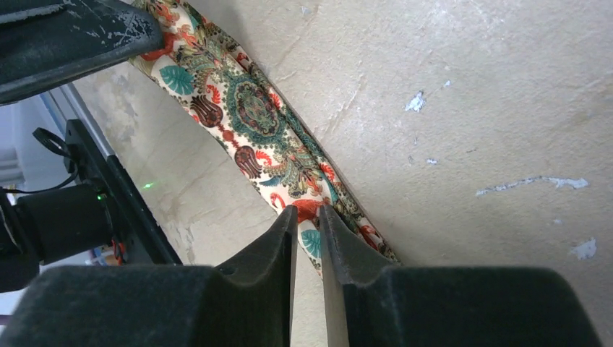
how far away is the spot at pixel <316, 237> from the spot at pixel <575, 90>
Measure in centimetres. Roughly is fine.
11
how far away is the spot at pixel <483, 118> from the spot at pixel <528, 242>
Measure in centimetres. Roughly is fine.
4
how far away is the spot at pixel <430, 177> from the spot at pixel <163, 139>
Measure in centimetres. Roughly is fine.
20
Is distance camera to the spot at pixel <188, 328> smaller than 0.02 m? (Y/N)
N
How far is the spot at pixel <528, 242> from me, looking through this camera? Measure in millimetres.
105
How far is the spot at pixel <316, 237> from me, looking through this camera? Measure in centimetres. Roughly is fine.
15
